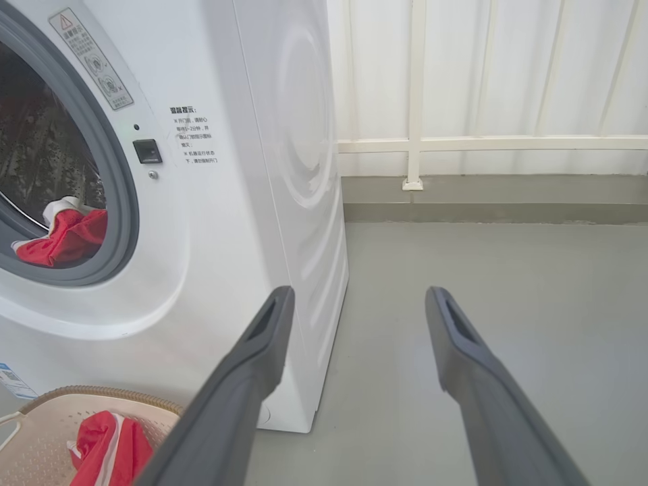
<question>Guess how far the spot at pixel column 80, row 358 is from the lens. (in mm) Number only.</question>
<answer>487</answer>
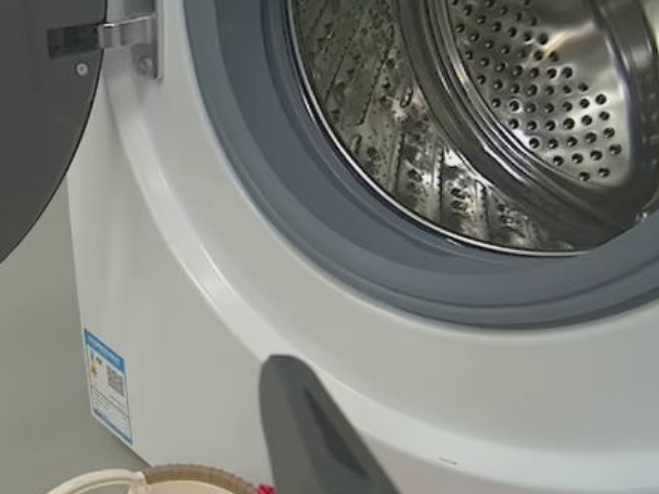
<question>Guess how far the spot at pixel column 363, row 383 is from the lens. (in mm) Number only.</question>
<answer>450</answer>
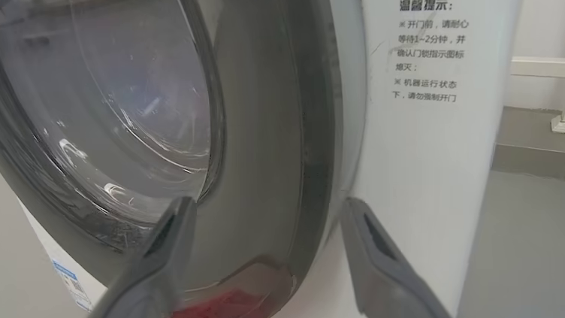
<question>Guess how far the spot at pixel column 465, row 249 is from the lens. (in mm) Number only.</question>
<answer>188</answer>
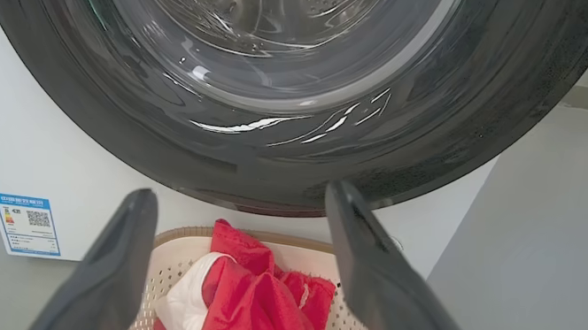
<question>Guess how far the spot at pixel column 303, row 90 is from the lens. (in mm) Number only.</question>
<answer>417</answer>
